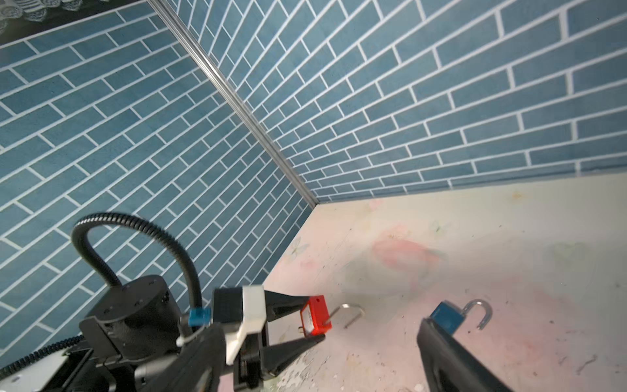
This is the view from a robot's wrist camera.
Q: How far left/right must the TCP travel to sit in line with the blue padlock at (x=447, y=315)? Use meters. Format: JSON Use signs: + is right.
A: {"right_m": 0.205}
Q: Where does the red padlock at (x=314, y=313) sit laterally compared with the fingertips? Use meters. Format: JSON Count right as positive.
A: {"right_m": -0.003}
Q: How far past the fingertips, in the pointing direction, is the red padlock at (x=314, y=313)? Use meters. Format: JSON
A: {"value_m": 0.123}
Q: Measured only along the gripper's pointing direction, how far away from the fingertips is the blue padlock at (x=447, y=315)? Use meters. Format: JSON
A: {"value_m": 0.175}
